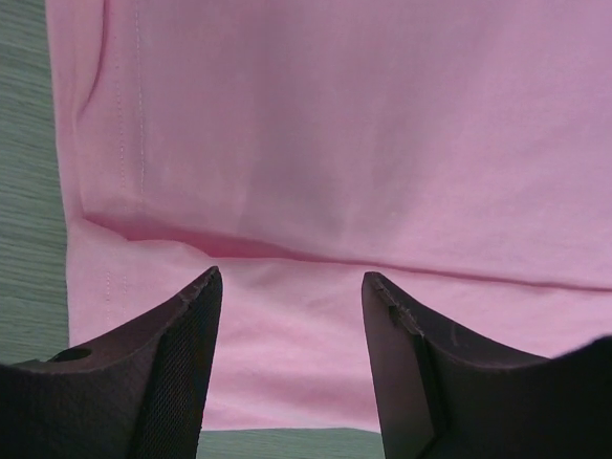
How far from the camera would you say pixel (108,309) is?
around 0.175 m
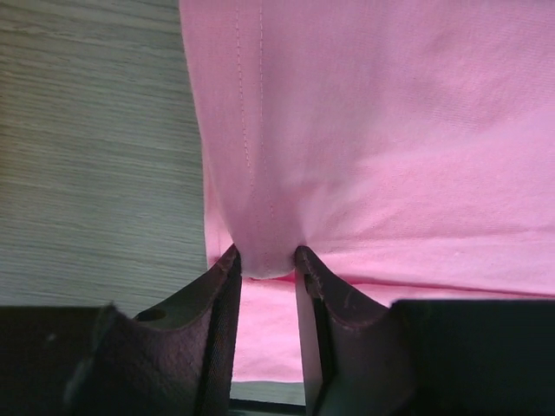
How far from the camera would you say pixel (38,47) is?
around 0.115 m
